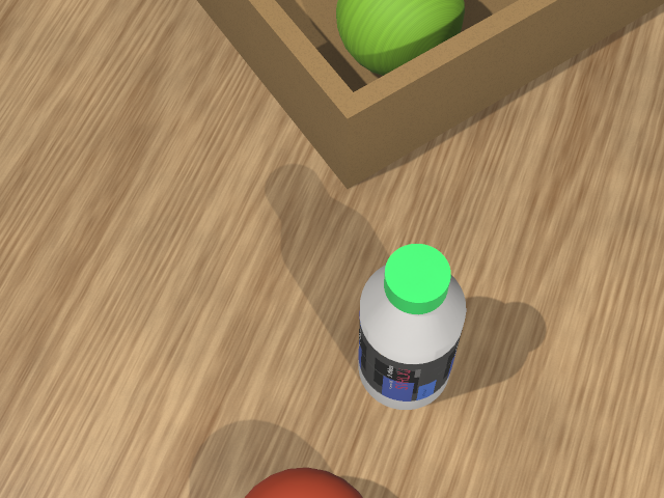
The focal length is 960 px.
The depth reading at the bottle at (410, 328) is forty-five centimetres.
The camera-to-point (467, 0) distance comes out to sixty-six centimetres.
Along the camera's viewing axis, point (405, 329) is forty-five centimetres out.
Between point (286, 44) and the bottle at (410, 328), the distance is twenty centimetres.
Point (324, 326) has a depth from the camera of fifty-five centimetres.
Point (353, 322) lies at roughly fifty-five centimetres from the camera.
